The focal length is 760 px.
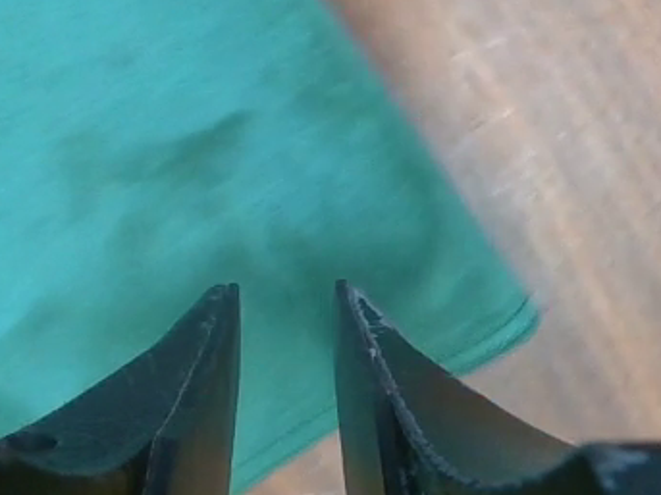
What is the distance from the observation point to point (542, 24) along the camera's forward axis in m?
0.168

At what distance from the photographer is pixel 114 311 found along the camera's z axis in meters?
0.191

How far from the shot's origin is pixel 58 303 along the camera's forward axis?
0.190 meters

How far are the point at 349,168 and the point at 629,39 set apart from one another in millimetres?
68

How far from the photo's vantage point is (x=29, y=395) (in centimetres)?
19.8

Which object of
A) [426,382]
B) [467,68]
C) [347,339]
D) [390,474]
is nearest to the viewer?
[390,474]

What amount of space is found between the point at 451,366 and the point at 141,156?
0.303 feet

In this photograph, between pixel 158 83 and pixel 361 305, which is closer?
pixel 361 305

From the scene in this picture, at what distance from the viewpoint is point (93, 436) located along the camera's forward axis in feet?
0.244

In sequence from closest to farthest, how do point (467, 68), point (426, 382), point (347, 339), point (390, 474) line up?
point (390, 474)
point (426, 382)
point (347, 339)
point (467, 68)

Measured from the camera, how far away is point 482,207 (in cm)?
18.2

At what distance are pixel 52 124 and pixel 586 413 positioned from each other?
0.152 meters

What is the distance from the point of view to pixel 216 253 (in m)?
0.186

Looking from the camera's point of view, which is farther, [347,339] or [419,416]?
[347,339]

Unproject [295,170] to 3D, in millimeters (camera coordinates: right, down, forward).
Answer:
(-8, -18, 179)

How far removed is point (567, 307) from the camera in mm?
191

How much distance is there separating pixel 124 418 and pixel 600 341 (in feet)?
0.473

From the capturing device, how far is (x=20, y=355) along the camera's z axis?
0.195 metres

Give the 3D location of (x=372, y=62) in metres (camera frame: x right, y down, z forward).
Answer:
(0.009, -0.042, 0.171)

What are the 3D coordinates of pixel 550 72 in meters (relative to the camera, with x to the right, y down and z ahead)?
(0.049, -0.040, 0.171)

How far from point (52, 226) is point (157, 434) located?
122mm

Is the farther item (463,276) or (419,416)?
(463,276)

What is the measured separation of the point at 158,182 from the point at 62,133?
2.5cm
